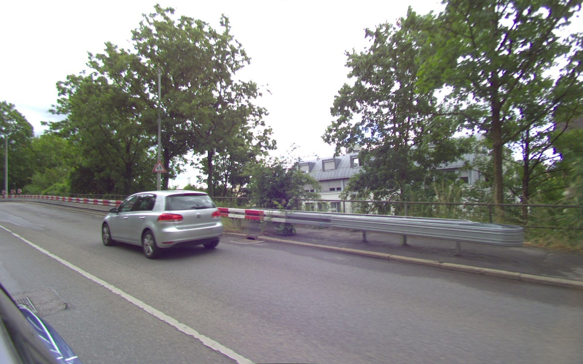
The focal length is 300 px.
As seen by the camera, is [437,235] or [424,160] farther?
[424,160]

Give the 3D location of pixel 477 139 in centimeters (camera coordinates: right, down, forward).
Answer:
(1041, -219, 1658)

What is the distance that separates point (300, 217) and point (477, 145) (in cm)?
1436

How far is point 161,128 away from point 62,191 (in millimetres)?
24697

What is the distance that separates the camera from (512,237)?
5309mm

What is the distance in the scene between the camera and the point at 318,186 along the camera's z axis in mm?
12616

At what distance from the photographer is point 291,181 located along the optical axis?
38.6ft

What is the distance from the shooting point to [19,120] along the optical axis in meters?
50.3

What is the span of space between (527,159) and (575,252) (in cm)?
1413

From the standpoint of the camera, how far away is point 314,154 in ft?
34.9

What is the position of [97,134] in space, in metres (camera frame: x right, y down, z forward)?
(-14.85, -3.55, 23.75)

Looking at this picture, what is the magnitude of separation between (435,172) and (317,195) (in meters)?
10.4

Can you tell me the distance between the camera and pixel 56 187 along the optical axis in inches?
1427

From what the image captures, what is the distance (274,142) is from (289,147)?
55.0 ft

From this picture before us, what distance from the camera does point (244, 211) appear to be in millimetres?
6402

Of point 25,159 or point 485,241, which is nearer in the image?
point 485,241

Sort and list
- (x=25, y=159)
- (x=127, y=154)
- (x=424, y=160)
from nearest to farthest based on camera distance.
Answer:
(x=424, y=160)
(x=127, y=154)
(x=25, y=159)

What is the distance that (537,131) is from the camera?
46.0 feet

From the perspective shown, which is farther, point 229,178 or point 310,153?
point 229,178

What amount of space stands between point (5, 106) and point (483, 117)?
67246 mm

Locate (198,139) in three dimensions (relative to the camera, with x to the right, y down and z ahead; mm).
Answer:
(-5367, -2459, 18394)

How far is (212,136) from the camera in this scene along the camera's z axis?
62.4 feet

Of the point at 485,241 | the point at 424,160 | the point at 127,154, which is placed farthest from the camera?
the point at 127,154
